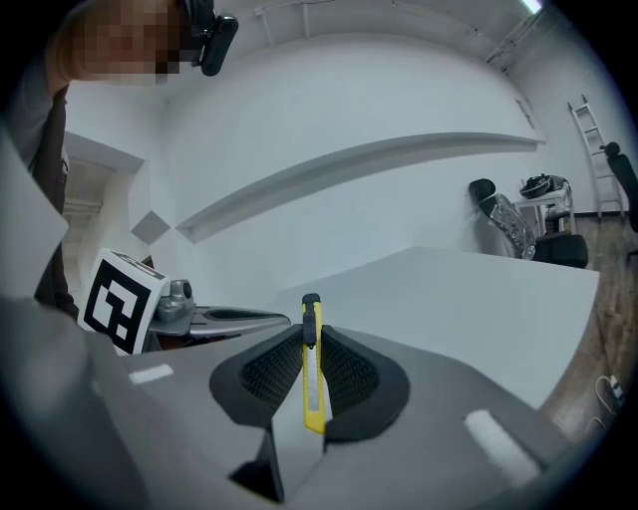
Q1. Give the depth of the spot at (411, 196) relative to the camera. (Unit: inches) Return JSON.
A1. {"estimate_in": 37.9}

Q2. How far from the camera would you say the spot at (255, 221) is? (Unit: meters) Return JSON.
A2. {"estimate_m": 1.015}

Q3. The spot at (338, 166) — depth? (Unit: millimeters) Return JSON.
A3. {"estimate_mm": 966}

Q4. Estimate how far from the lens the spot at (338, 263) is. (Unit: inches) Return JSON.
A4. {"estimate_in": 40.1}

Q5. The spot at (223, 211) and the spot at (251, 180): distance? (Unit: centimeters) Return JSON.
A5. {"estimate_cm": 37.4}

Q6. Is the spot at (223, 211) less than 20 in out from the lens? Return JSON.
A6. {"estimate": false}

